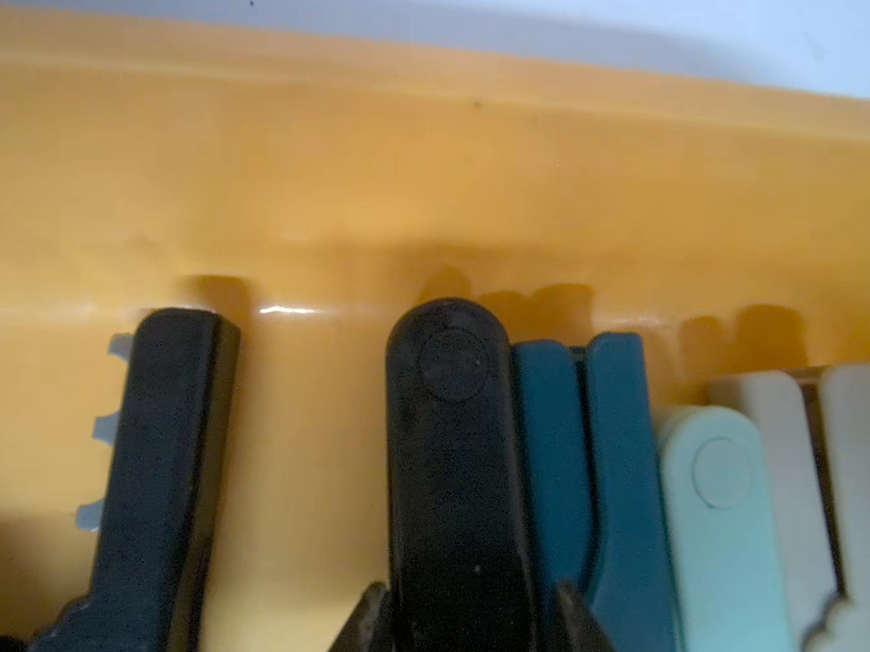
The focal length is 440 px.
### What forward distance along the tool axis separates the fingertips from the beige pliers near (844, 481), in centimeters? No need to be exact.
3

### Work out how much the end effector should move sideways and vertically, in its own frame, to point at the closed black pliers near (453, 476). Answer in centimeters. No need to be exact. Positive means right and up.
-1, 2

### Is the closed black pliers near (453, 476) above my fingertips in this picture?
Yes

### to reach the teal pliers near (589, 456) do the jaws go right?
Yes

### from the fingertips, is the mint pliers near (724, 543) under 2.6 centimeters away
No

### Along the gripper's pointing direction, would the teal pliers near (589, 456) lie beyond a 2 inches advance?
No

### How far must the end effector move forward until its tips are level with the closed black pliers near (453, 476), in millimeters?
12

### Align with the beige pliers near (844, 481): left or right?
right

